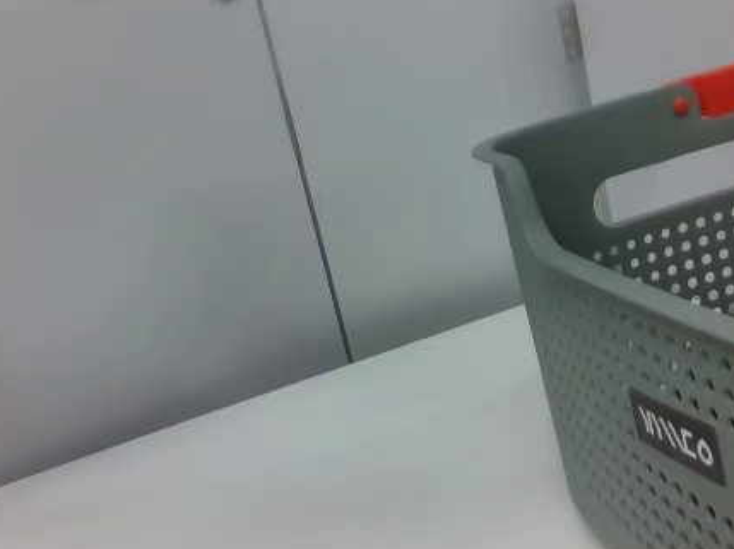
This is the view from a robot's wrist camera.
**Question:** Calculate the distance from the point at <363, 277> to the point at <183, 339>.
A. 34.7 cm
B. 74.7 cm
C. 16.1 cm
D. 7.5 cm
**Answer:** C.

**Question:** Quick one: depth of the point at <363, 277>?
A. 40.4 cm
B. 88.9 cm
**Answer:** B.

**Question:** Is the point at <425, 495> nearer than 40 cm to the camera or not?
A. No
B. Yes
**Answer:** A.

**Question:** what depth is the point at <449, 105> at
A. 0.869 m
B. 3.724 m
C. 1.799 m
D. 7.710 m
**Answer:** A.

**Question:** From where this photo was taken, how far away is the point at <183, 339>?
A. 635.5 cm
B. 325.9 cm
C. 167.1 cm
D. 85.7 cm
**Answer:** D.

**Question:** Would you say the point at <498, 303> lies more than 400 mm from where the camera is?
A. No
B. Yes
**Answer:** B.

